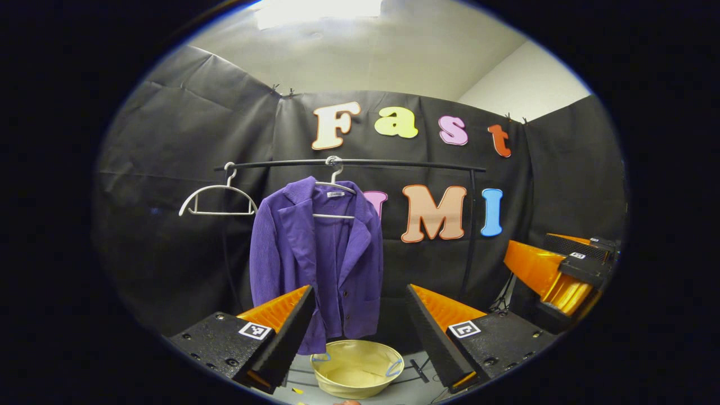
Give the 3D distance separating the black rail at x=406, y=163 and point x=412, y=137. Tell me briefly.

approx 447 mm

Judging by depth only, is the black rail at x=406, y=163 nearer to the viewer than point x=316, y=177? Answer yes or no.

Yes

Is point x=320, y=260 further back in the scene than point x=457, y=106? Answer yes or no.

No

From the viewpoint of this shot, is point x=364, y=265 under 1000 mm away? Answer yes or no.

Yes

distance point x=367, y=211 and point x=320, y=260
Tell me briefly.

Close to 215 mm.

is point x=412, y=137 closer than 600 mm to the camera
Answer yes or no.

No

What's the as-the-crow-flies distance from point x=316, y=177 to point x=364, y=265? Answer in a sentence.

I'd say 543 mm.

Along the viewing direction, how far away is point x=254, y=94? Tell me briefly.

661 mm, roughly.

